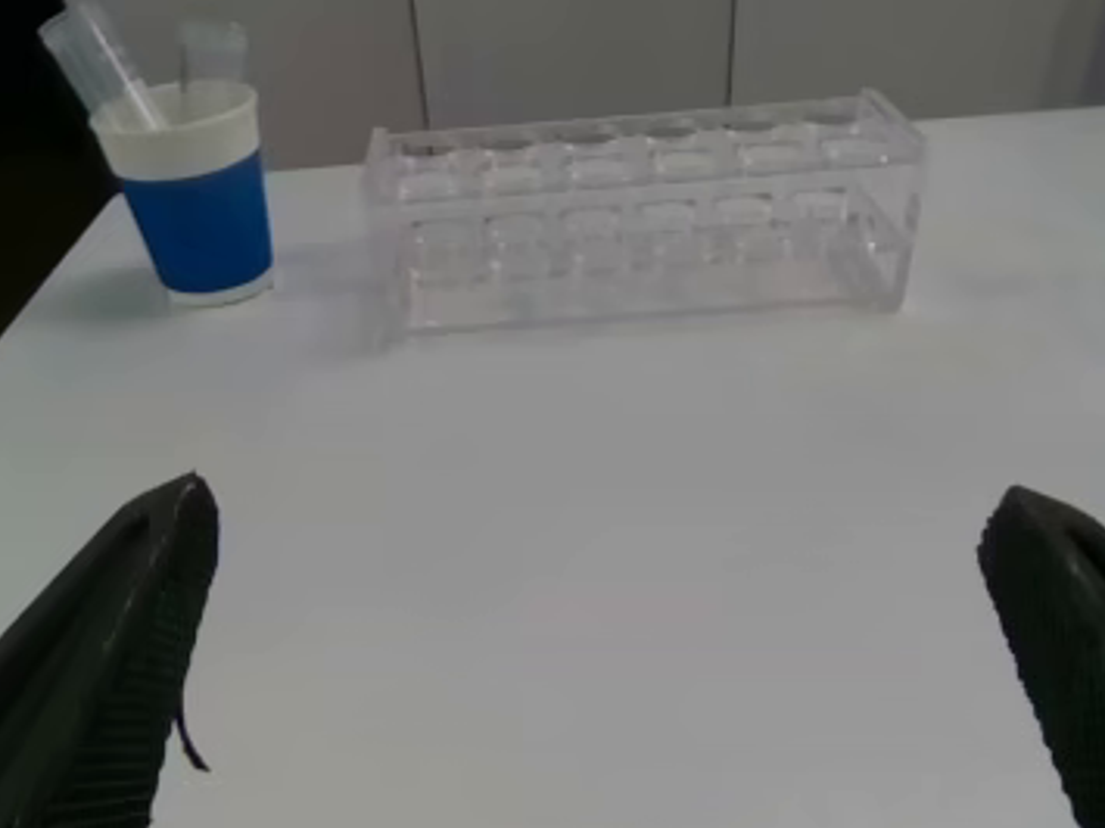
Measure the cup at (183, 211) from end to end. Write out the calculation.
Physical size ≈ 10.8 cm
Edges: (171, 84), (192, 304)
Size in the image = √((192 − 171)² + (304 − 84)²) = 221 px
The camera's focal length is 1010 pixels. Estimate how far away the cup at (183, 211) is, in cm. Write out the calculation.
Depth = focal length × physical size ÷ size in the image = 1010 × 10.8 ÷ 221 = 49.4 cm
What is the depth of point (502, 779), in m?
0.28
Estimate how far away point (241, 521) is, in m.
0.37
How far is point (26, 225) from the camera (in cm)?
266.7
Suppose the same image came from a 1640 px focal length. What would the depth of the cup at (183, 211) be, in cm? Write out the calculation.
Depth = focal length × physical size ÷ size in the image = 1640 × 10.8 ÷ 221 = 80.1 cm
